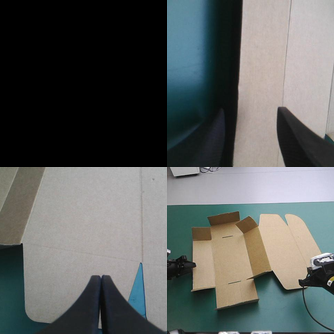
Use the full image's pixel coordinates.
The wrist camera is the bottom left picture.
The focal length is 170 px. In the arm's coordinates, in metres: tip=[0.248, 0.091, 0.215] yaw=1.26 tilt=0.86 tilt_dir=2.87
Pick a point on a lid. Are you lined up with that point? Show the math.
Lid: pixel (92, 219)
Going straight down, the gripper lands at: (103, 311)
Offset right in the picture ≈ -0.019 m
Offset up in the picture ≈ 0.155 m
Picture right, in the arm's axes = (cos(yaw), sin(yaw)) = (cos(1.26), sin(1.26)) = (0.306, 0.952)
Picture up, in the arm's axes = (-sin(yaw), cos(yaw)) = (-0.952, 0.306)
Move = offset right × picture right + offset up × picture up = -0.019 × (0.306, 0.952) + 0.155 × (-0.952, 0.306) = (-0.153, 0.029) m
Target = tip + move = (0.248, 0.091) + (-0.153, 0.029) = (0.095, 0.120) m
Distance to move = √((-0.153)² + 0.029²) = 0.156 m
Lined up (within 0.02 m)? 0.156 ≥ 0.02, so no
